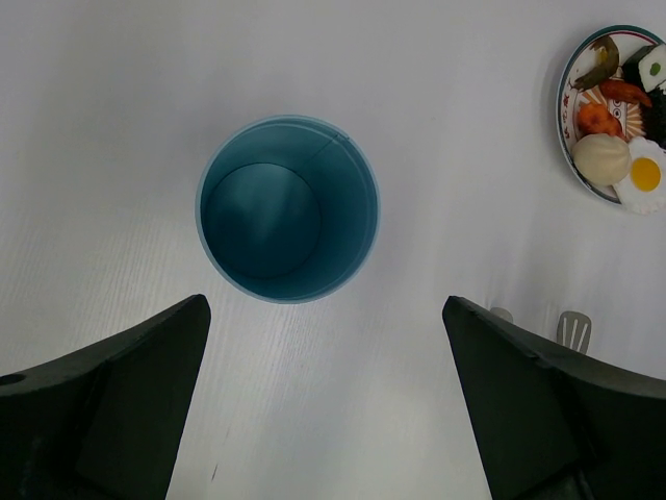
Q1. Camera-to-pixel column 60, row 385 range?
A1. It's about 2.8 in away.

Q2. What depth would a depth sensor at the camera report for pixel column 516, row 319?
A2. The depth is 17.7 in.

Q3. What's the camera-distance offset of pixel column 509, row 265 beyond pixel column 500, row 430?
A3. Pixel column 509, row 265 is farther by 13.4 in.

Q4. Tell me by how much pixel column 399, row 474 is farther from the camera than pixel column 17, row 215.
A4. About 3.8 in further away.

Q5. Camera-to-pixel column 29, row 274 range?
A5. The depth is 12.7 in.

